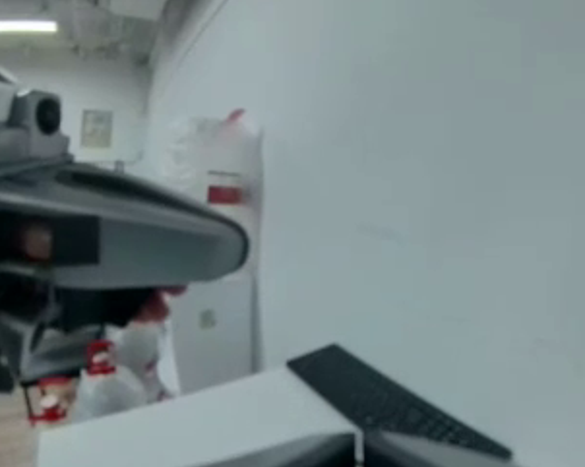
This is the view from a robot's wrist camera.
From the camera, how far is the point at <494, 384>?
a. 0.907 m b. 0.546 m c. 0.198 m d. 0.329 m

d.

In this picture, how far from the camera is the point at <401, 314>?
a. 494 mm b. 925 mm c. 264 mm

a.

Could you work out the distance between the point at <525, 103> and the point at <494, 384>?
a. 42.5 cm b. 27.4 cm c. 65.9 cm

a.

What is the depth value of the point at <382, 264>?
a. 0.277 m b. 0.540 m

b.

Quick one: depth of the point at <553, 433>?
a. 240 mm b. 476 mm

a.

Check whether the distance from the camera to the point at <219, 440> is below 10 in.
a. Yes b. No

b.

